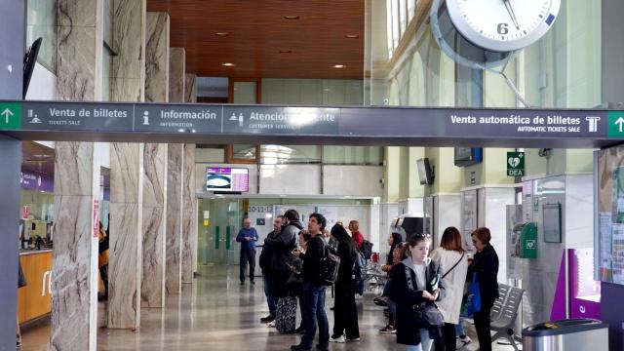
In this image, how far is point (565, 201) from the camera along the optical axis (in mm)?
9734

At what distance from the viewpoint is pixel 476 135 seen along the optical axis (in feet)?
21.4

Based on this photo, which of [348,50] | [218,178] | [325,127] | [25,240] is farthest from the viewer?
[218,178]

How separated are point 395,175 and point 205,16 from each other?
337 inches

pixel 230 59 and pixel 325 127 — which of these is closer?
pixel 325 127

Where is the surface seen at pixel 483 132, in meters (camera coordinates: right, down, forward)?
(1.31, -0.33, 6.52)

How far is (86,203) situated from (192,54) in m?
10.6

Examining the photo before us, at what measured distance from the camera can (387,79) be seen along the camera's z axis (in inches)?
359

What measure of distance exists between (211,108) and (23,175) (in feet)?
32.5

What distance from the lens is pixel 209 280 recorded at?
21906mm

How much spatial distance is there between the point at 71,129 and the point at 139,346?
4.57 metres

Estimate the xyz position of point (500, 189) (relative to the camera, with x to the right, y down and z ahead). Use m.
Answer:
(2.74, 0.20, 12.37)

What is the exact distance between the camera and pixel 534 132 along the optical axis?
6.49 metres

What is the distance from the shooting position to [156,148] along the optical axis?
15117mm

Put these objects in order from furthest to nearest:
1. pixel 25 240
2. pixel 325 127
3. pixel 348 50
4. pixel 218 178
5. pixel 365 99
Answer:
pixel 218 178, pixel 348 50, pixel 25 240, pixel 365 99, pixel 325 127

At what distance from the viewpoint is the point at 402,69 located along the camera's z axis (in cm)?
899

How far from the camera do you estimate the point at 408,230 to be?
670 inches

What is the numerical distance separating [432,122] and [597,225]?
5.32 ft

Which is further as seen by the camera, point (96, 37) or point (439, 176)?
point (439, 176)

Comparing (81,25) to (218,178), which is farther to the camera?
(218,178)

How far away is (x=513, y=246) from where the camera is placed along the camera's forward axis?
11.0m

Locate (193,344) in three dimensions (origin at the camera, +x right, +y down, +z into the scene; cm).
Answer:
(-144, 206, 1040)

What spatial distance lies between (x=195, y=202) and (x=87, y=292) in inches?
556
